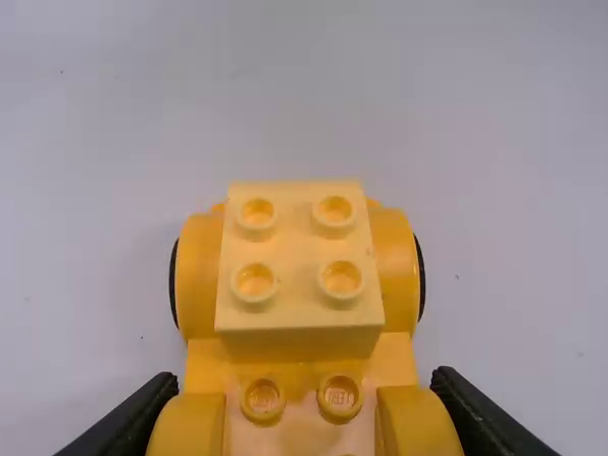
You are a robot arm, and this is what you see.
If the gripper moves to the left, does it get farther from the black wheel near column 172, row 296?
No
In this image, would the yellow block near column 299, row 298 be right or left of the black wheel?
Right
